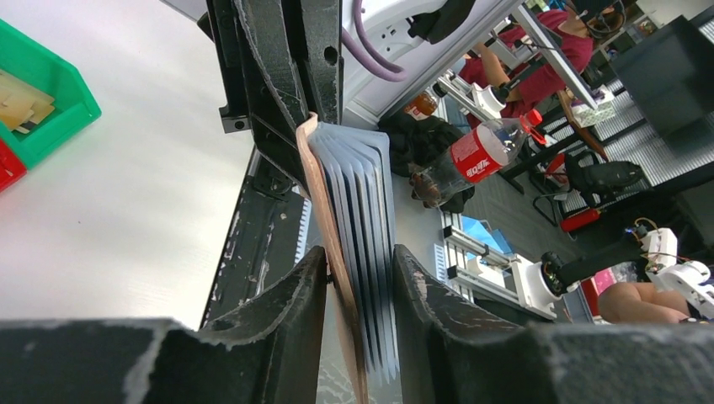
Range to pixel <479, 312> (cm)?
~7.9 cm.

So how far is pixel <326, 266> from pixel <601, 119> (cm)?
~358.2 cm.

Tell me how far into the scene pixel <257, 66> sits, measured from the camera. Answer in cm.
~19.6 cm.

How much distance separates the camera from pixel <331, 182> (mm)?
~120 mm.

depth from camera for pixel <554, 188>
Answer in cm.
~426.0 cm.

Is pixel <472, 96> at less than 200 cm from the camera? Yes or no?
Yes.

